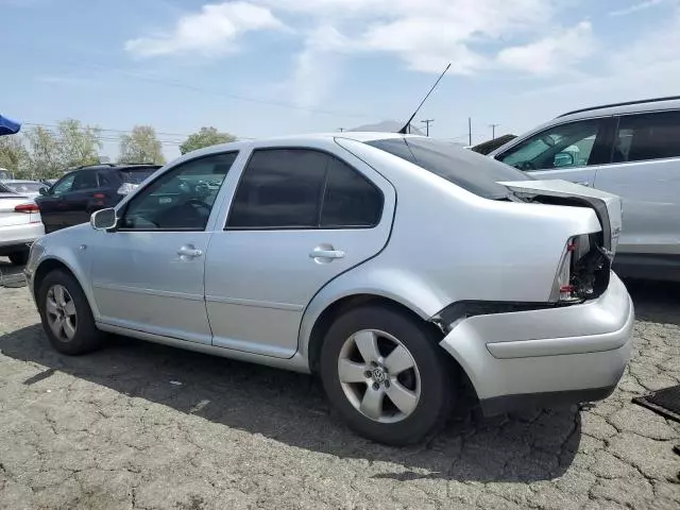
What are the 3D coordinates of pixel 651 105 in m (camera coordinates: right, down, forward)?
(2.76, -1.32, 4.86)

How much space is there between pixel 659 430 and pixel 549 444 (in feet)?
1.98

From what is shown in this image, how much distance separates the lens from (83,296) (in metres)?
4.16

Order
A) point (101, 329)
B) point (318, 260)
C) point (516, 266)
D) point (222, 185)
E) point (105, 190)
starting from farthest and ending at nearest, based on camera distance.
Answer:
point (105, 190) → point (101, 329) → point (222, 185) → point (318, 260) → point (516, 266)

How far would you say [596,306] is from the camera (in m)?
2.43

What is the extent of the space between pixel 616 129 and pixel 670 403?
111 inches

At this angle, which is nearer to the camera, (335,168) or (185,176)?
(335,168)

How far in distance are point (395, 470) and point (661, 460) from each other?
48.6 inches

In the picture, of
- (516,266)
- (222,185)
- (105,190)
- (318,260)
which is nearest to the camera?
(516,266)

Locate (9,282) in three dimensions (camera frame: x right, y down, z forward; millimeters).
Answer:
(-4454, 365, 7402)

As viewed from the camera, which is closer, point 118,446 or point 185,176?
point 118,446

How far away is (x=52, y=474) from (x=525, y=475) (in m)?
2.27

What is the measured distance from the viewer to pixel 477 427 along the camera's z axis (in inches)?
116

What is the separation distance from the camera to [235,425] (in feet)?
10.2

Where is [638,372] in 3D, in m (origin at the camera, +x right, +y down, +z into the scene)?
(1.94, 0.76, 3.57)

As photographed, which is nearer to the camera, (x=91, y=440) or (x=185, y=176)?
(x=91, y=440)

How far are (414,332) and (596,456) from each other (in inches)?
41.9

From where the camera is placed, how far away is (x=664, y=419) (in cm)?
295

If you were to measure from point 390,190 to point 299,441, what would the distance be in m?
1.40

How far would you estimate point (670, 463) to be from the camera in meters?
2.53

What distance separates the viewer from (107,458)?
9.27 ft

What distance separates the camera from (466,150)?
3504 mm

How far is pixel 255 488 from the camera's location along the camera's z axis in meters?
2.51
